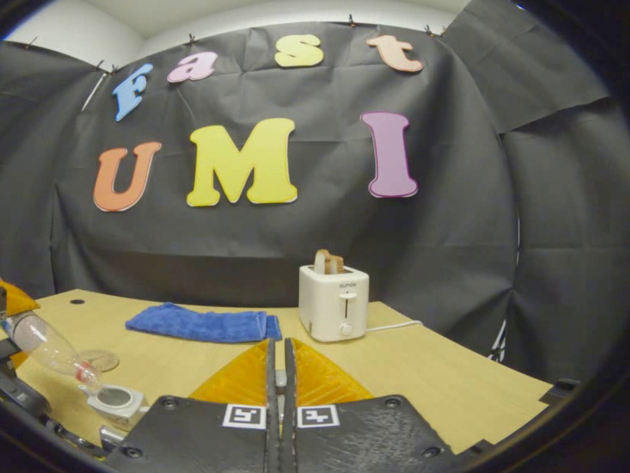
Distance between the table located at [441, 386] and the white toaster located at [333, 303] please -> 29 centimetres
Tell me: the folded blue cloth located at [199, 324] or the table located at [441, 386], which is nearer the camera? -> the table
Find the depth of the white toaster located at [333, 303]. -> 49 centimetres
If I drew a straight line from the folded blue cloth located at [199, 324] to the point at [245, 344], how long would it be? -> 14 centimetres
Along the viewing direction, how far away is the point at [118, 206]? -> 73 centimetres
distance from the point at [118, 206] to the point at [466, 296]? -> 129 centimetres
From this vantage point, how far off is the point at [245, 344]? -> 48 centimetres
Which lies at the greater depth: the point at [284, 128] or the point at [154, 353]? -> the point at [284, 128]
